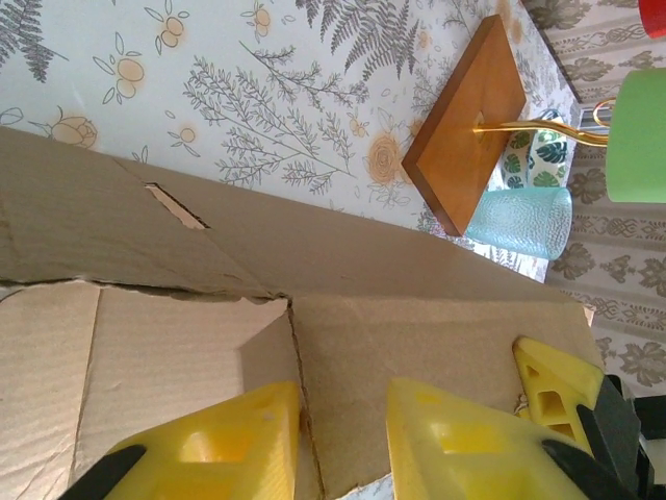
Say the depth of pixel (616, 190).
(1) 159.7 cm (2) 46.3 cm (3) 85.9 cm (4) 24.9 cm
4
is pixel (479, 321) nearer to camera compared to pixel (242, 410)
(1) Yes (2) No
2
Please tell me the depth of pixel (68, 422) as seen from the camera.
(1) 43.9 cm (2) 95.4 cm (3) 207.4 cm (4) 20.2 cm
4
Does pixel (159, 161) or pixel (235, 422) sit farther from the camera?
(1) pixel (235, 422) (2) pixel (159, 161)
2
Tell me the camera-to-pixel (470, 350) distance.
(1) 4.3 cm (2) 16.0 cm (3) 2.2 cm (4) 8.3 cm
2
